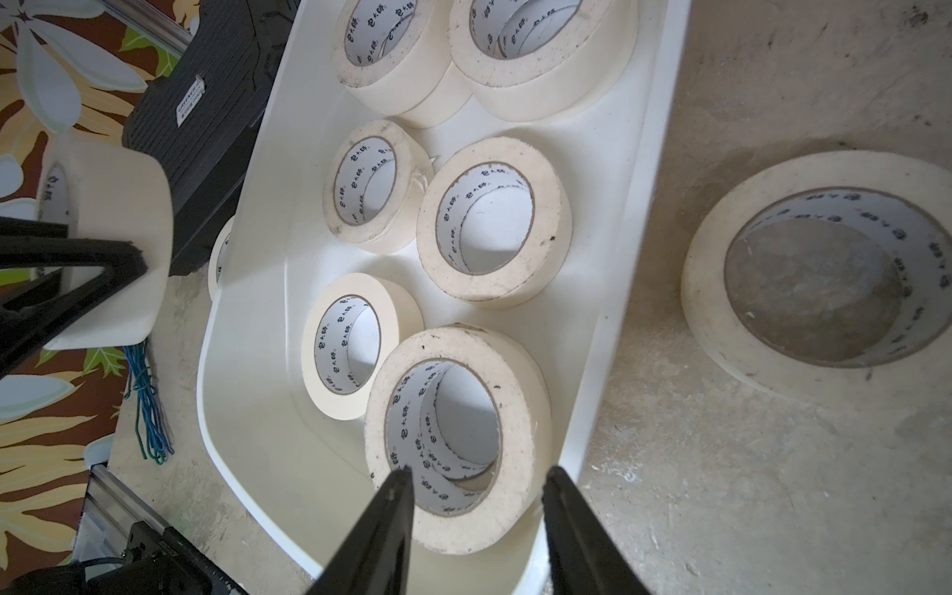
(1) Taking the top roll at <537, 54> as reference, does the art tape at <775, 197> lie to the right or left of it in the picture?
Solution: right
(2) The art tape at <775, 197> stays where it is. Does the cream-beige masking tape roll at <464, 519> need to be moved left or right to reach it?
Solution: right
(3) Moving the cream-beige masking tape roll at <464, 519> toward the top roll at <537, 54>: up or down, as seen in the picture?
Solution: up
